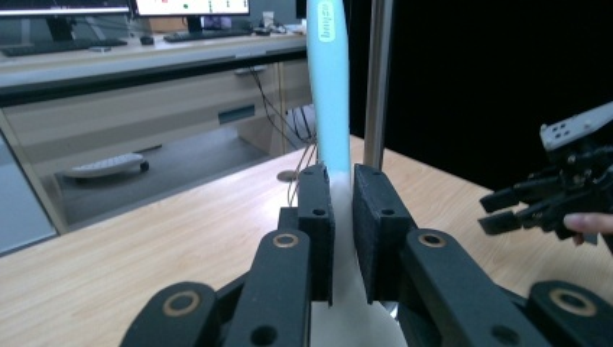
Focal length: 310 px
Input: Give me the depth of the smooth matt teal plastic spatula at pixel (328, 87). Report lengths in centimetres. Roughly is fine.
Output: ~11 centimetres
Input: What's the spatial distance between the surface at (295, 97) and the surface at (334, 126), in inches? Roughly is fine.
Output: ~69 inches
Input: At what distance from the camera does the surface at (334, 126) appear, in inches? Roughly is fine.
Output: ~4 inches
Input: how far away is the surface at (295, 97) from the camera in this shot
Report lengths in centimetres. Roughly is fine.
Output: ~180 centimetres
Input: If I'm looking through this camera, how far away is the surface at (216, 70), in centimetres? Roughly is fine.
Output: ~117 centimetres
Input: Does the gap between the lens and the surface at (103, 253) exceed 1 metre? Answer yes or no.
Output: no
